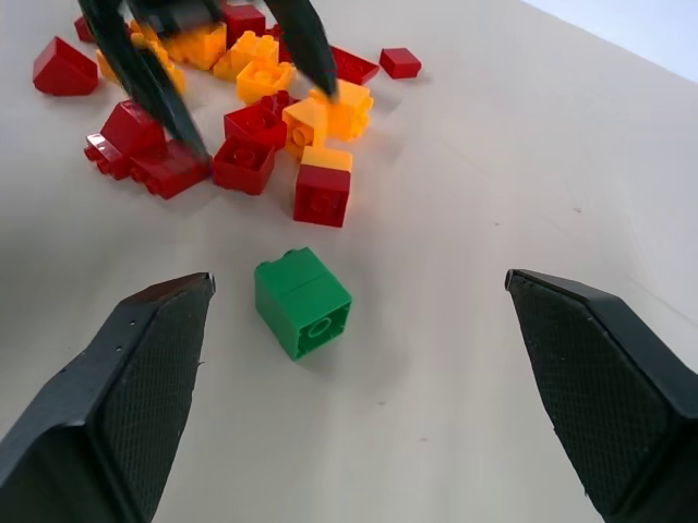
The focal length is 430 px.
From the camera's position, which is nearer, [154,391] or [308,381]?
[154,391]

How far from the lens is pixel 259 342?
0.21m

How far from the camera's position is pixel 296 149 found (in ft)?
0.94

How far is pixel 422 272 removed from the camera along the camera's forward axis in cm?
24.7

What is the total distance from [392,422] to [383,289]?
0.239 ft

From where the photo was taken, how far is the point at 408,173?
1.004ft

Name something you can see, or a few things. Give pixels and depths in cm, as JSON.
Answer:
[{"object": "block", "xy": [303, 304], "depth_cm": 18.5}]

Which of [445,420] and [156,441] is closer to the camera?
[156,441]

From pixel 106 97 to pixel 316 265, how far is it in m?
0.23

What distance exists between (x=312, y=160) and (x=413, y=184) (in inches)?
3.20

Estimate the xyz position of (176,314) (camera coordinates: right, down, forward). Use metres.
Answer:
(-0.031, 0.010, 0.080)

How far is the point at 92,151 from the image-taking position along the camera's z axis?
9.99 inches

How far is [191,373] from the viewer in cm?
8.6

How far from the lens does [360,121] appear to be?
1.017 ft

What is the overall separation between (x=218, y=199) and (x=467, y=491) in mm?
204

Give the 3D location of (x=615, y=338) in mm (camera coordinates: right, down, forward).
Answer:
(43, 12, 67)

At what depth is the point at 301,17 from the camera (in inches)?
8.18

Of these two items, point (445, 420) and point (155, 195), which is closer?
point (445, 420)
